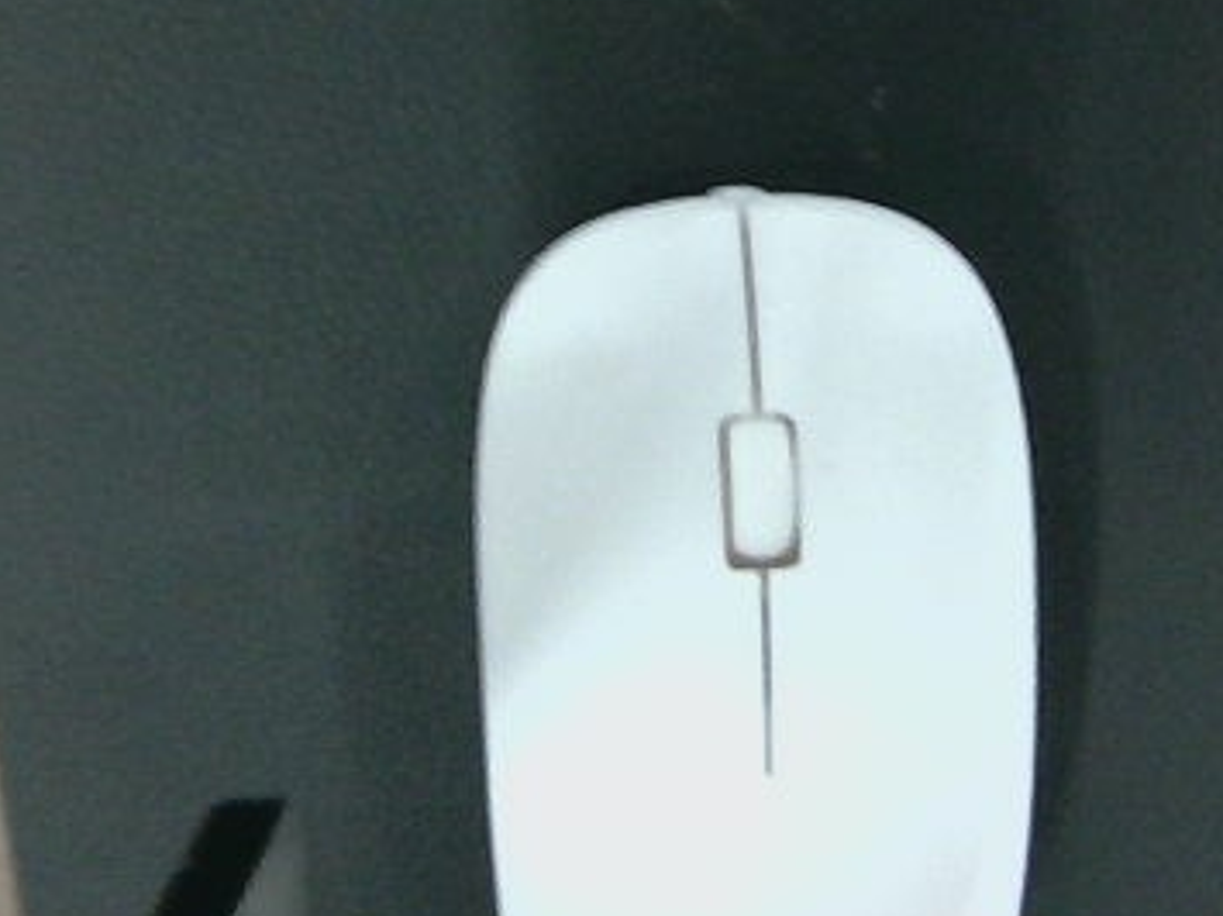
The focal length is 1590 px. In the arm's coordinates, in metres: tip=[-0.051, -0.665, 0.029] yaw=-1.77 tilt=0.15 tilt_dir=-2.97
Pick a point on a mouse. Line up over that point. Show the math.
Mouse: at (756, 452)
Where the gripper would land: (770, 790)
Error right in the image ≈ -0.001 m
Error up in the image ≈ 0.037 m
Image right, in the arm's axes = (cos(yaw), sin(yaw)) = (cos(-1.77), sin(-1.77)) = (-0.198, -0.980)
Image up, in the arm's axes = (-sin(yaw), cos(yaw)) = (0.980, -0.198)
Move = error right * image right + error up * image up = -0.001 * (-0.198, -0.980) + 0.037 * (0.980, -0.198) = (0.036, -0.006) m
New position = tip + move = (-0.051, -0.665) + (0.036, -0.006) = (-0.015, -0.671) m
Distance to move = sqrt(0.036^2 + (-0.006)^2) = 0.036 m
Lined up before the move (within 0.02 m)? 0.036 >= 0.02, so no
